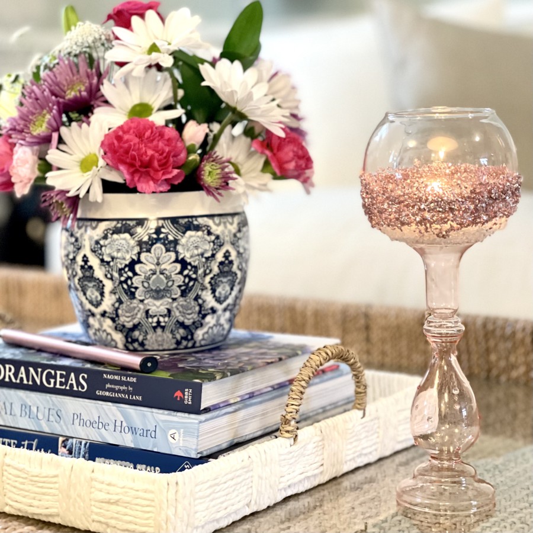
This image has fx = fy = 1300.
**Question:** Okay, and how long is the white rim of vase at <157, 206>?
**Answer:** About 12.2 cm.

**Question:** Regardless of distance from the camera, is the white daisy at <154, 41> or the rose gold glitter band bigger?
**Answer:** The rose gold glitter band.

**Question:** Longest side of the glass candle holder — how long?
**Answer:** About 27.8 cm.

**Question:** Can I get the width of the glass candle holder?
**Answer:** About 9.2 cm.

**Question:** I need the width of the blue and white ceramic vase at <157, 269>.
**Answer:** About 13.5 cm.

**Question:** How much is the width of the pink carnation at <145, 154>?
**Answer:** About 6.3 cm.

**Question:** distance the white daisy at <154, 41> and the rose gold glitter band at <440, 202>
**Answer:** About 25.1 cm.

